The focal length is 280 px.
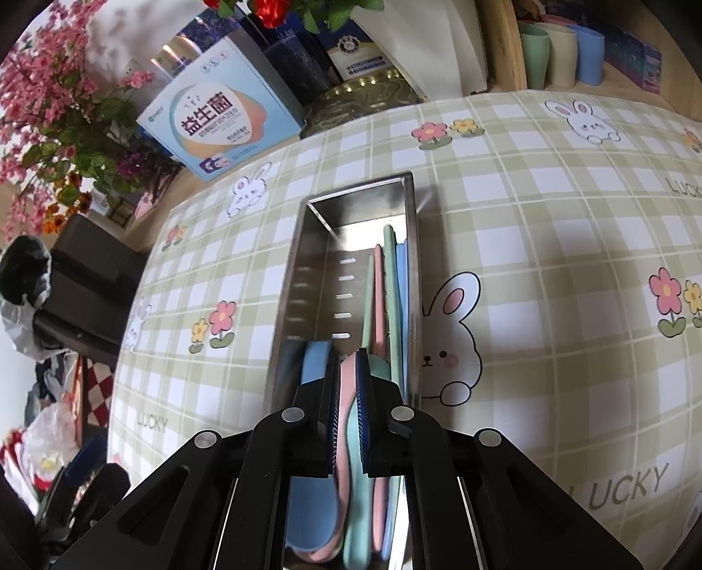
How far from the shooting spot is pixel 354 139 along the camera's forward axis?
316mm

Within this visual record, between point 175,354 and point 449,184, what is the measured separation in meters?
0.348

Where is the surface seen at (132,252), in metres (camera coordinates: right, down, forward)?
(-0.593, -0.094, 0.585)

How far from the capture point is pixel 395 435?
0.072 m

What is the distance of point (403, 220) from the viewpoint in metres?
0.224

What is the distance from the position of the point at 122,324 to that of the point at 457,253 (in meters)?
0.752

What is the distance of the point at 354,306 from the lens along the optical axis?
209 millimetres

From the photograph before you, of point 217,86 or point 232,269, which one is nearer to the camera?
point 232,269

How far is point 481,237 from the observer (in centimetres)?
19.0

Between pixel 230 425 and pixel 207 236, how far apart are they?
0.876 ft

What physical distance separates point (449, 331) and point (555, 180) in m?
0.167

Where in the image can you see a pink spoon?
[344,416]

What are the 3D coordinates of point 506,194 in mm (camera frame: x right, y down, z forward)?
(128, -75, 196)

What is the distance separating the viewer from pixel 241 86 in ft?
1.141

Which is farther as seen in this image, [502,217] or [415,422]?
[502,217]

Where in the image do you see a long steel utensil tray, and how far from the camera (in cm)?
(301,248), 21.1 cm

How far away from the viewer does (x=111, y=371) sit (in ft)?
1.648

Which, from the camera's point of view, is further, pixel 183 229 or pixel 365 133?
pixel 183 229

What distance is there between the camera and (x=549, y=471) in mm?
103
